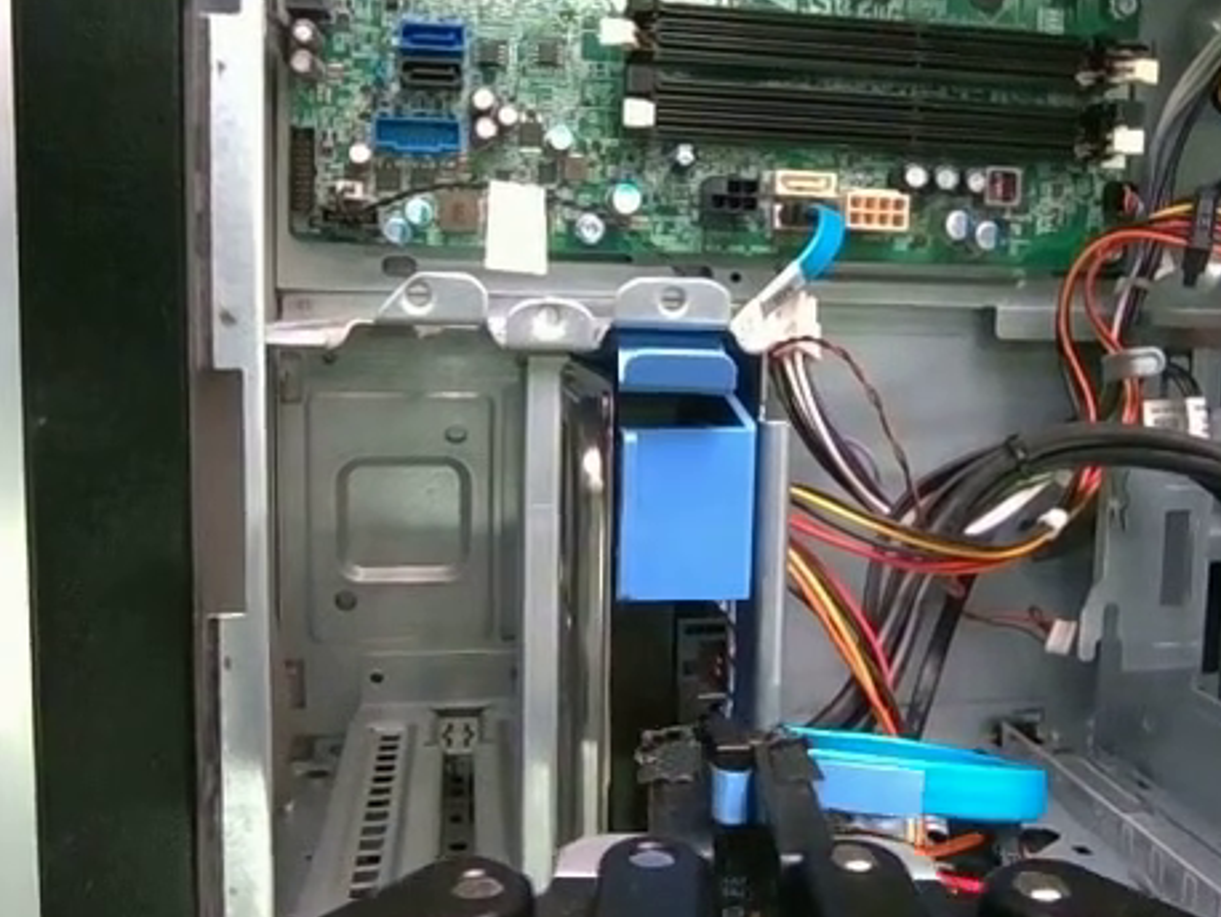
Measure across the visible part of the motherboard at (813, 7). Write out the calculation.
Physical size ≈ 24.7 cm
Endpoints: (283, 7), (1139, 7)
Apparent size = 1139 - 283 = 856 px
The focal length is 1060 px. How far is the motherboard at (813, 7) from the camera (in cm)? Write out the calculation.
Depth = focal length × physical size / apparent size = 1060 × 24.7 / 856 = 30.6 cm
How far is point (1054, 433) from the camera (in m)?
0.28
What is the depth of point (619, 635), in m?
0.16
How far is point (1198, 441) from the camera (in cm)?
25.6
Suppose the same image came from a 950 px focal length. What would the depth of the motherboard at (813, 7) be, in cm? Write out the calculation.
Depth = focal length × physical size / apparent size = 950 × 24.7 / 856 = 27.4 cm
